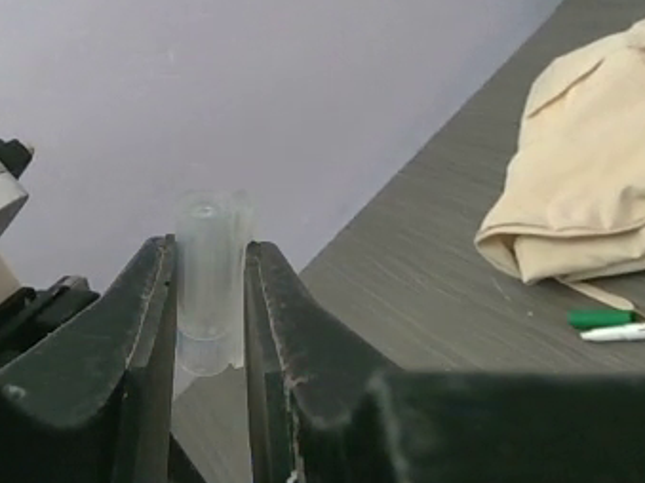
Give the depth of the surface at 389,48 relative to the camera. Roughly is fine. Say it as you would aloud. Eighty-seven centimetres
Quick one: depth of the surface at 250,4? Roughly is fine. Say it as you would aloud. Seventy-nine centimetres
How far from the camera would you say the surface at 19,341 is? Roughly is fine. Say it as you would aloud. Twenty-two centimetres
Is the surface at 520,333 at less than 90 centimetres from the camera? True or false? True
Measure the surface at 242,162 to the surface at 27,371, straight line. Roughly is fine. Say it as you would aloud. Seventy-six centimetres
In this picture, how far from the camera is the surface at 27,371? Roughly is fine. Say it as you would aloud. Eight centimetres
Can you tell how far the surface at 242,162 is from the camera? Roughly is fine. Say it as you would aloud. Eighty-three centimetres
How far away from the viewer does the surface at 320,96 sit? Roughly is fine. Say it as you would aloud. Eighty-five centimetres
